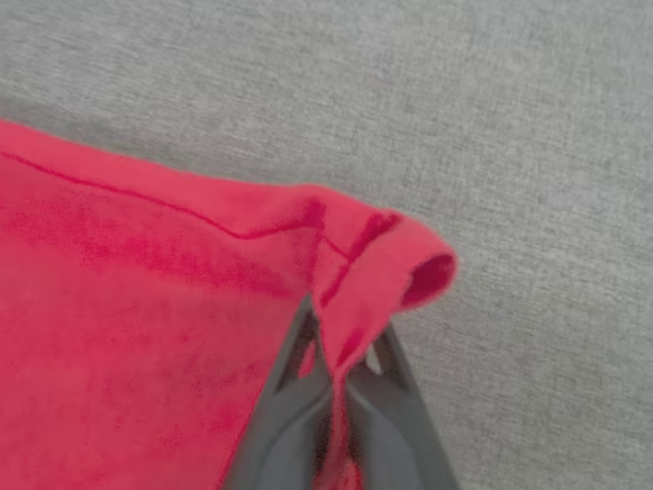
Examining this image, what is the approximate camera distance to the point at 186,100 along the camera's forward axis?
18.0 centimetres

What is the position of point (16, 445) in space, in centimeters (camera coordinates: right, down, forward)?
(-7.9, 5.1, 14.6)

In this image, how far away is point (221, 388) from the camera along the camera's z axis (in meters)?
0.150

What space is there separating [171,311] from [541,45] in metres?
0.154

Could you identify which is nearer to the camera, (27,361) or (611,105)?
(27,361)

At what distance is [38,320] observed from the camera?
0.153 meters

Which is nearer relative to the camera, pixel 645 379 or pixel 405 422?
pixel 405 422

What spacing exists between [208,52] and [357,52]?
0.051 metres

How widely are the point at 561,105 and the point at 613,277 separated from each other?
60 millimetres

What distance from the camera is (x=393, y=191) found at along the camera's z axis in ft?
0.574

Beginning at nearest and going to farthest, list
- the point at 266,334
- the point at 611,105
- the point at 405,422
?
the point at 405,422 → the point at 266,334 → the point at 611,105

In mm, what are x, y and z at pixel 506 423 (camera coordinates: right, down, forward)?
(51, 50, 161)

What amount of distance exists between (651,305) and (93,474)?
165 mm

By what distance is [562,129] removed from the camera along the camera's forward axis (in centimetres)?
18.5

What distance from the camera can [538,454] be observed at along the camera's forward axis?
15.9cm

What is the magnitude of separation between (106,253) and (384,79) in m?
0.104

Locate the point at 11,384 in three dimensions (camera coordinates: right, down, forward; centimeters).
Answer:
(-8.3, 3.7, 14.9)

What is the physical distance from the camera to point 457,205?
0.575ft

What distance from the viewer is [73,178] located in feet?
0.511

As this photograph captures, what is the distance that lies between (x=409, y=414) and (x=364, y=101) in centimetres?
12.9

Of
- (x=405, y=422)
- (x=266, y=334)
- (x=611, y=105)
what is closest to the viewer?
(x=405, y=422)

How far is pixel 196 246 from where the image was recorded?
153mm
